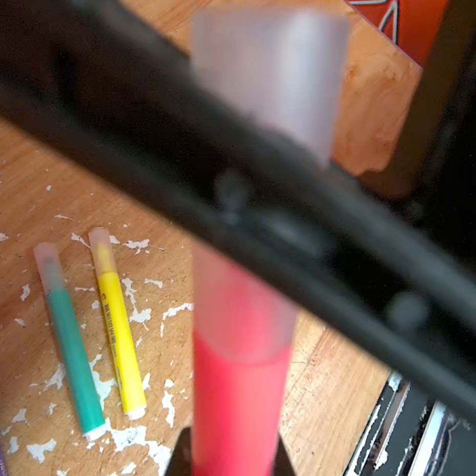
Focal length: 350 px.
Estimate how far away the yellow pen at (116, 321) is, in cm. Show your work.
Actual span ≈ 13.5 cm
Endpoints: (96, 228), (137, 419)
Span in the image = √((137 - 96)² + (419 - 228)²) = 195 px
Depth = focal length × actual span / span in the image = 350 × 13.5 / 195 = 24.2 cm
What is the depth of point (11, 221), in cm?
26.7
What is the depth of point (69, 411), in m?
0.236
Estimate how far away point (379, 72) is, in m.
0.450
